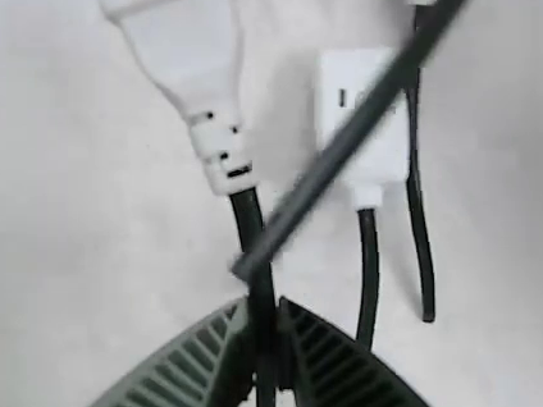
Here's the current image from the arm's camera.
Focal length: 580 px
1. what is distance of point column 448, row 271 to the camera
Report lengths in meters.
I'd estimate 0.225 m.
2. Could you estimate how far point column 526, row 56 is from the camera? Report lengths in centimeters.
Its depth is about 19.3 cm.
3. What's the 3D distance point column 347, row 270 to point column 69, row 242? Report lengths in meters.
It's about 0.109 m.
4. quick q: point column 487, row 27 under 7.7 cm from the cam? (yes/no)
No
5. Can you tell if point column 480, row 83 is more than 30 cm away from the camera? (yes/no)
No
